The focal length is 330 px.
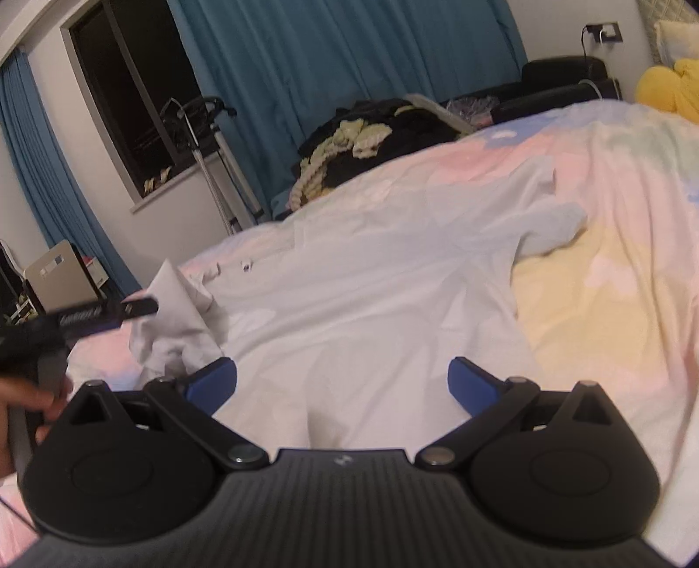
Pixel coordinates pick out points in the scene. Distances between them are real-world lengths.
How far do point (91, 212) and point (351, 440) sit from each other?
2.078m

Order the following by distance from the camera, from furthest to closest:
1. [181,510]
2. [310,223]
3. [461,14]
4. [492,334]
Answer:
[461,14] > [310,223] > [492,334] > [181,510]

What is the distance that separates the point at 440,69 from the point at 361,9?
19.57 inches

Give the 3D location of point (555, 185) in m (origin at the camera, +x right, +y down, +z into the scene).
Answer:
(0.266, -0.121, 0.333)

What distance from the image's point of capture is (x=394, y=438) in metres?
0.176

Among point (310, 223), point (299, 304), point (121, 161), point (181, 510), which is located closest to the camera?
point (181, 510)

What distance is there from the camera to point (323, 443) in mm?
192

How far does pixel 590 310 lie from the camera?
19.7 centimetres

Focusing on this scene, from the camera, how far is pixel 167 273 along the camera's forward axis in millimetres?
323

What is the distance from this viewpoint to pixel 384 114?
3.879 feet

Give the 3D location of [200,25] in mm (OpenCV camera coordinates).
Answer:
(-687, -1237, 1087)

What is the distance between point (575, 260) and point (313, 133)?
1467 mm

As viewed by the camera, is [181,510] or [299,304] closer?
[181,510]

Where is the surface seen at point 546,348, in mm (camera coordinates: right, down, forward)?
(137, 45, 186)

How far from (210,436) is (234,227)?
1453 mm

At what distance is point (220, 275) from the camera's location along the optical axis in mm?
515

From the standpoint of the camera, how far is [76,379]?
43.0 centimetres

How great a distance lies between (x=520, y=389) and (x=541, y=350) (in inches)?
5.31

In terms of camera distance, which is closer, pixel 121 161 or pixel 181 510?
pixel 181 510

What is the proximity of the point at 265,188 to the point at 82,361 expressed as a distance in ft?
3.938

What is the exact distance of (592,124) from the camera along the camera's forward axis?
420 millimetres

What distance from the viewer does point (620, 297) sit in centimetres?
18.9

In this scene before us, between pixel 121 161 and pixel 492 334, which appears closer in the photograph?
pixel 492 334
